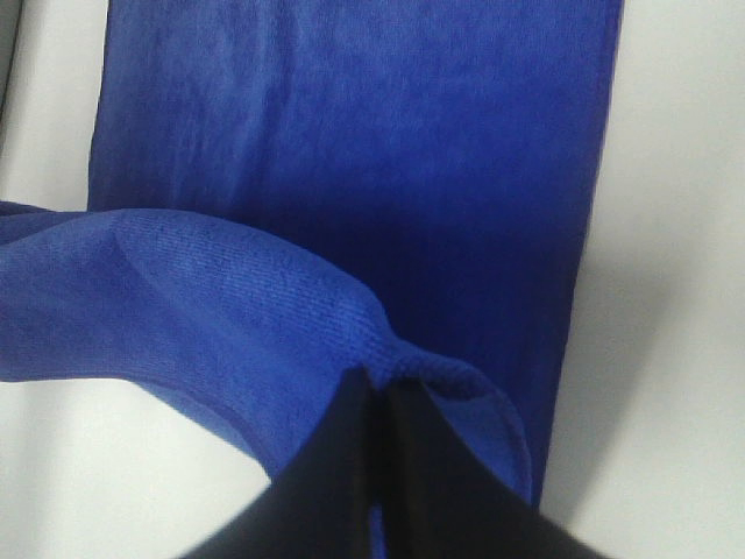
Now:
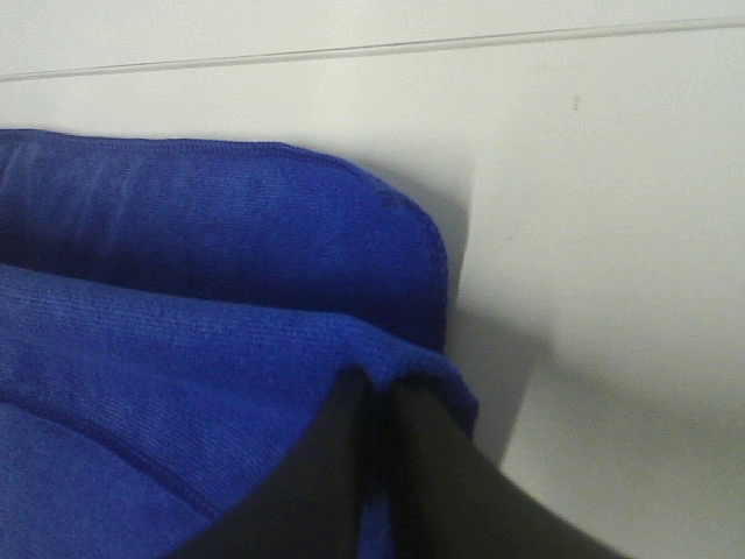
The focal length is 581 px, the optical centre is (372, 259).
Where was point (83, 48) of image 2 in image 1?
out of view
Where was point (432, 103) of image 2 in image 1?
out of view
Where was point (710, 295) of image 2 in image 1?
out of view
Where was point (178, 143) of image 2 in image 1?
out of view
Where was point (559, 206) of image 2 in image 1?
out of view
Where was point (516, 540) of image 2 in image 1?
on the gripper
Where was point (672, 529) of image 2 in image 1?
out of view
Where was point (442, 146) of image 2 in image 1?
out of view
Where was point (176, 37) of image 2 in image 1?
out of view
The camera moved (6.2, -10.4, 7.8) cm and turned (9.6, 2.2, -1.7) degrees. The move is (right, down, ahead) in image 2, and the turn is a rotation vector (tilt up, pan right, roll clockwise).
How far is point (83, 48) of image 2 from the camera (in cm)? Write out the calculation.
In image 1: out of view, so can't triangulate
Estimated depth ~ 28.9 cm
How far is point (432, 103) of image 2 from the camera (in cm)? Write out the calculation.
In image 1: out of view, so can't triangulate
Estimated depth ~ 18.7 cm
